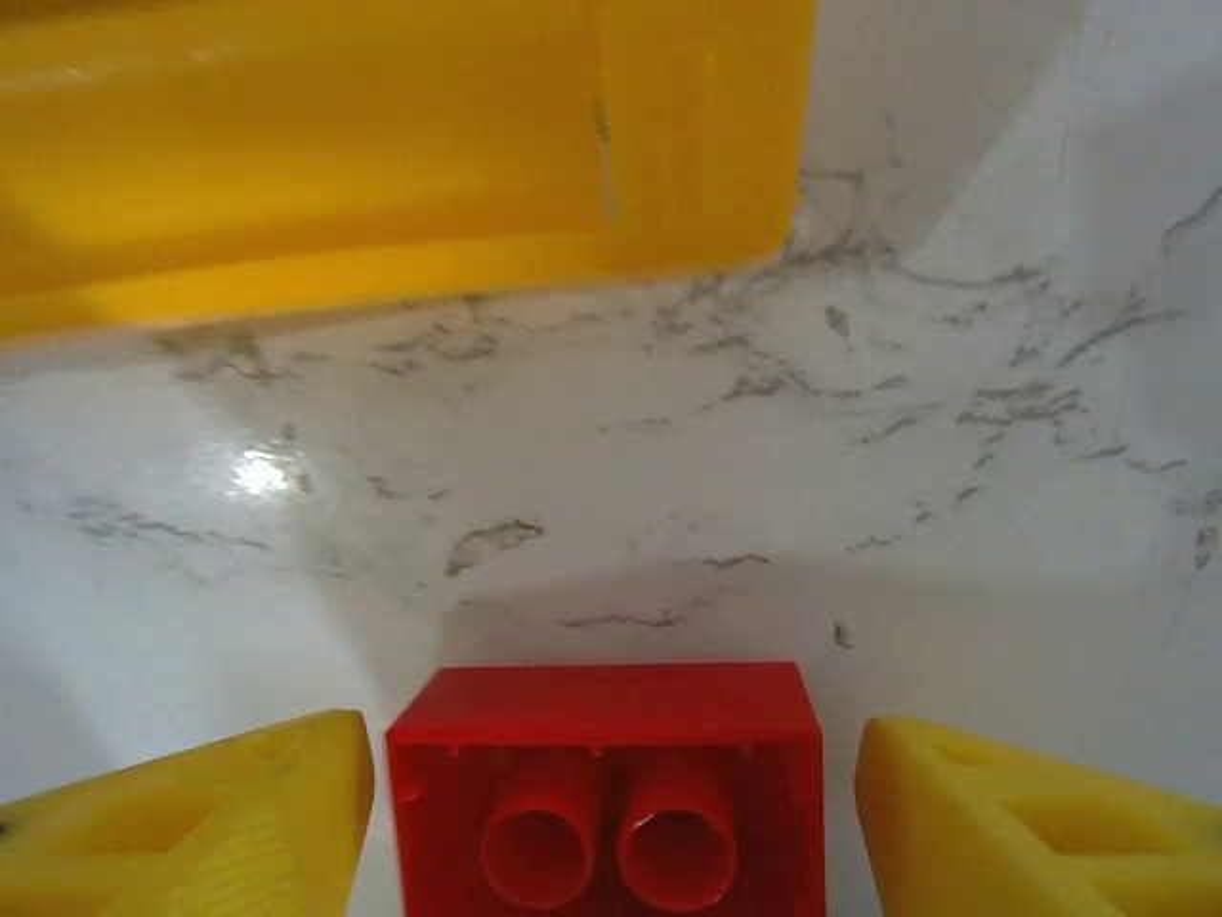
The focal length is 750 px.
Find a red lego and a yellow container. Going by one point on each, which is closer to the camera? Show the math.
Red lego: pixel (566, 791), depth ≈ 8.8 cm
Yellow container: pixel (625, 153), depth ≈ 6.1 cm
Comparison: 6.1 < 8.8
Closer: yellow container
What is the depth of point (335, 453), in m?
0.10
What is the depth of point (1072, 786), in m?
0.07
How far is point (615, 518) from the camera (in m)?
0.10
